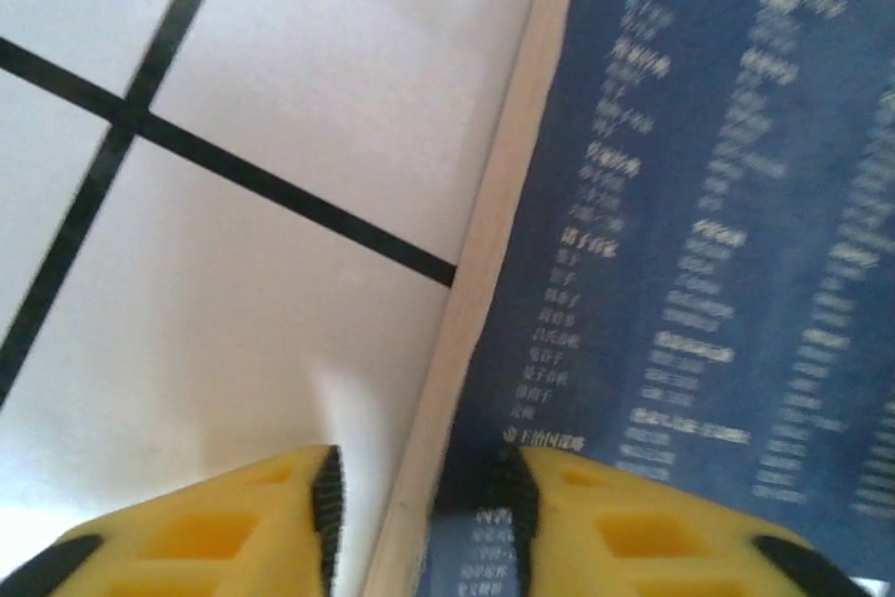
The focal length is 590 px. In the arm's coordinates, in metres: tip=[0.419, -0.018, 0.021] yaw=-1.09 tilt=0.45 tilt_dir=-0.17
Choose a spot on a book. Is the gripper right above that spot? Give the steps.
Book: at (673, 305)
Where the gripper would land: (405, 443)
Error right in the picture ≈ 0.050 m
Error up in the picture ≈ 0.024 m
Picture right, in the arm's axes = (cos(yaw), sin(yaw)) = (cos(-1.09), sin(-1.09)) = (0.462, -0.887)
Picture up, in the arm's axes = (-sin(yaw), cos(yaw)) = (0.887, 0.462)
Move = error right * picture right + error up * picture up = 0.050 * (0.462, -0.887) + 0.024 * (0.887, 0.462) = (0.044, -0.033) m
Goal = tip + move = (0.419, -0.018) + (0.044, -0.033) = (0.463, -0.051) m
Distance to move = sqrt(0.044^2 + (-0.033)^2) = 0.055 m
Lined up (within 0.02 m)? 0.055 >= 0.02, so no
